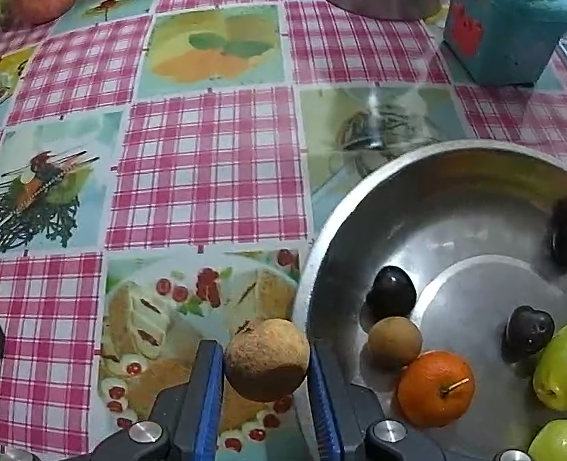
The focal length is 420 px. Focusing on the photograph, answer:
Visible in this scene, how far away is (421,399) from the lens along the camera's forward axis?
171 mm

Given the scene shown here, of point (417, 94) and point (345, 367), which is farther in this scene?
point (417, 94)

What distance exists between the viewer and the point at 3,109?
1.018 feet

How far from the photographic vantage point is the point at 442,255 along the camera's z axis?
0.23 m

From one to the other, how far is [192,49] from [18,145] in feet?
0.54

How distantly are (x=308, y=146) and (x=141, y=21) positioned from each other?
22.3 centimetres

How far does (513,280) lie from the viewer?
223mm

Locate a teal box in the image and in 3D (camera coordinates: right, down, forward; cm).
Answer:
(510,24), at (15.8, -14.2, 23.5)

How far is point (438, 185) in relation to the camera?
23.3 centimetres

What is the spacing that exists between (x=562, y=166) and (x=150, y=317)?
0.26 m

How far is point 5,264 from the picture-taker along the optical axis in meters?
0.24

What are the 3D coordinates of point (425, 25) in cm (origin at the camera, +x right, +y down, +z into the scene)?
(13.0, -18.4, 33.3)

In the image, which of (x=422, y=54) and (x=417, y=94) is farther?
(x=422, y=54)

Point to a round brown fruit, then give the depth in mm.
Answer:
(267, 358), 110 mm

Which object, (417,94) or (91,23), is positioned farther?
(91,23)

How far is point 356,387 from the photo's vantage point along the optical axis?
97 millimetres

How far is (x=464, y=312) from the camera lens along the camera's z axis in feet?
0.71

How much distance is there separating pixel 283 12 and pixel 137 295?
0.27m

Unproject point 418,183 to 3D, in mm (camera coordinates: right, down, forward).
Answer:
(76, -27, 229)
